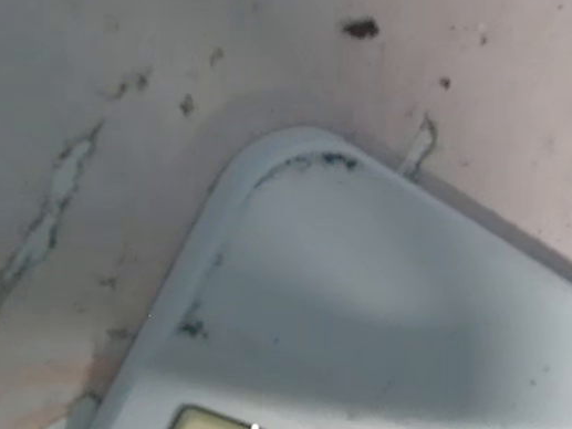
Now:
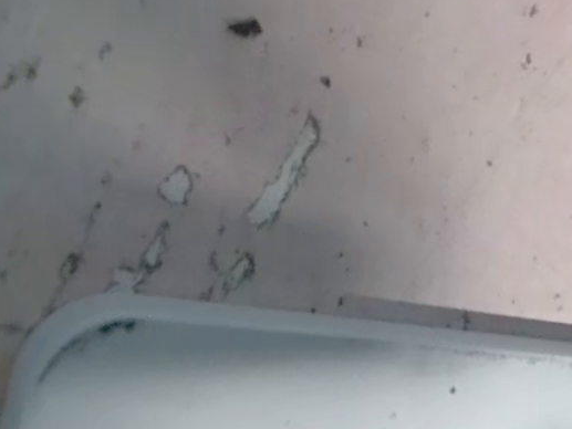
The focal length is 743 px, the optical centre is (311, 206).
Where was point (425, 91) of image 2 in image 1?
[552, 90]
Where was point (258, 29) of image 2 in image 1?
[374, 29]
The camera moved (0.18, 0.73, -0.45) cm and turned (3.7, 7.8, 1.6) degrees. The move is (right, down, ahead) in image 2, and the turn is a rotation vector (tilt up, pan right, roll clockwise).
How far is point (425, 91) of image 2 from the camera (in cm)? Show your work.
Match in image 1: (552, 90)
Lens distortion: small, but non-square pixels can throw off triangulation
Depth ≈ 11.2 cm
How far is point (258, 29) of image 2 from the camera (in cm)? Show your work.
Match in image 1: (374, 29)
Lens distortion: small, but non-square pixels can throw off triangulation
Depth ≈ 9.7 cm
